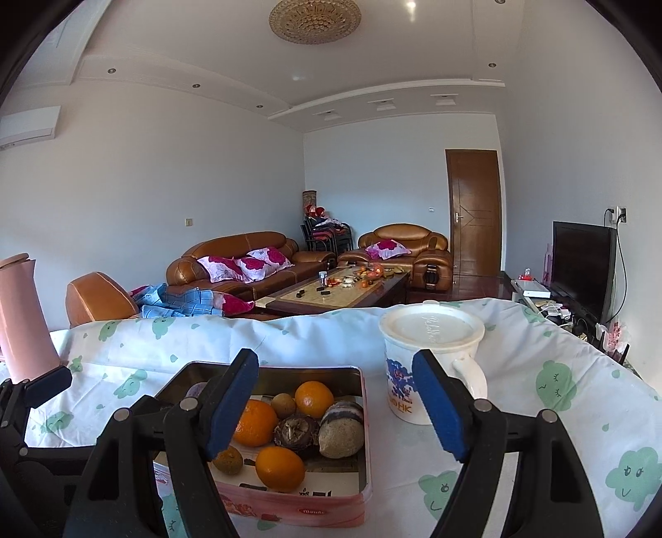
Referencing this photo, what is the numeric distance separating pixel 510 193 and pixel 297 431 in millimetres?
4201

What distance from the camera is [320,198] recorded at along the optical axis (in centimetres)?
457.7

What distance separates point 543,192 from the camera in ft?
6.164

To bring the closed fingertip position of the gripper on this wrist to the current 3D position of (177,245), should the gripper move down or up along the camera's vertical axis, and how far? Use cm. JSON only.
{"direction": "up", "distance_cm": 48.9}

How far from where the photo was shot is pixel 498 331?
0.282 metres

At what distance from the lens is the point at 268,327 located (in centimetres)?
33.6

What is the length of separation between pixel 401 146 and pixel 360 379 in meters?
4.454

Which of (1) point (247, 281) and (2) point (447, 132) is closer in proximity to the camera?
(1) point (247, 281)

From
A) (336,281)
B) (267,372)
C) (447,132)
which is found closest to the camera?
(267,372)

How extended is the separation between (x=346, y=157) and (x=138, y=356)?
4.622 metres

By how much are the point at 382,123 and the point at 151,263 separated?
4.171m

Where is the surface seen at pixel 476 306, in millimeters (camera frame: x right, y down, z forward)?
(220, 32, 349)

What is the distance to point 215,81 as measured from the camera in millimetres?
2126

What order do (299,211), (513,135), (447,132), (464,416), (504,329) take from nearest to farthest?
(464,416), (504,329), (513,135), (447,132), (299,211)

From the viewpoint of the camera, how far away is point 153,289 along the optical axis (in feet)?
4.032

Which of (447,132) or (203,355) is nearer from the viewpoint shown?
(203,355)

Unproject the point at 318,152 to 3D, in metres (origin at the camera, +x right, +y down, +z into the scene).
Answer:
(-0.297, -2.519, 4.387)

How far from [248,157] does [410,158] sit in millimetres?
2625

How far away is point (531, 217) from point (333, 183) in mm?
3362

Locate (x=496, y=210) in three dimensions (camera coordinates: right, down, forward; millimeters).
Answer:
(2659, -1229, 3424)

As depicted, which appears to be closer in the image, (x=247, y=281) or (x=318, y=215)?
(x=247, y=281)

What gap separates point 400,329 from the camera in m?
0.222

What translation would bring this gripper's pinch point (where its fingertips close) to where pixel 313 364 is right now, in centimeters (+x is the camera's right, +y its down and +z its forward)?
(-2.6, 6.0, 16.9)

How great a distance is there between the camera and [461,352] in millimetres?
178

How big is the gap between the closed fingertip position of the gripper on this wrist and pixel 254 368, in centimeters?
4.4

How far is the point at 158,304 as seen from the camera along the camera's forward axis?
116.5 centimetres

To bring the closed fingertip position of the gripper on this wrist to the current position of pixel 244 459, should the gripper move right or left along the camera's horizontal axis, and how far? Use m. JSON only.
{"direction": "left", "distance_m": 0.080}
